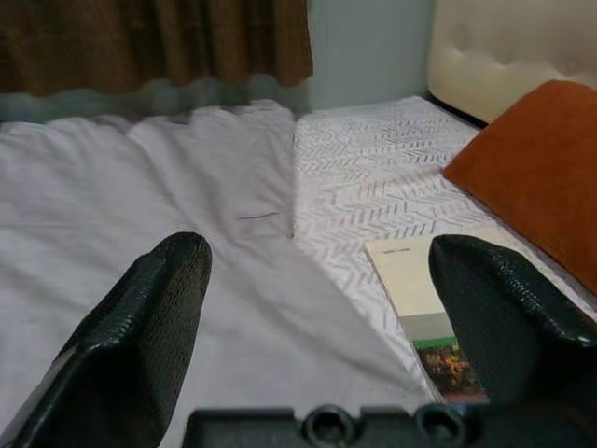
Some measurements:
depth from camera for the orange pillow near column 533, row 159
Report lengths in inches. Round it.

22 in

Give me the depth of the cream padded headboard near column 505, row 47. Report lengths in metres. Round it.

0.78 m

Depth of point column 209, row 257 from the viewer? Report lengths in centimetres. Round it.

11 cm

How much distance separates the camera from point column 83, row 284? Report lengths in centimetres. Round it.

47 cm

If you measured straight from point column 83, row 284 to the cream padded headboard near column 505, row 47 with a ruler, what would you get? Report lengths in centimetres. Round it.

88 cm

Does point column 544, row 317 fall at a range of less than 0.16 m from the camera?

yes

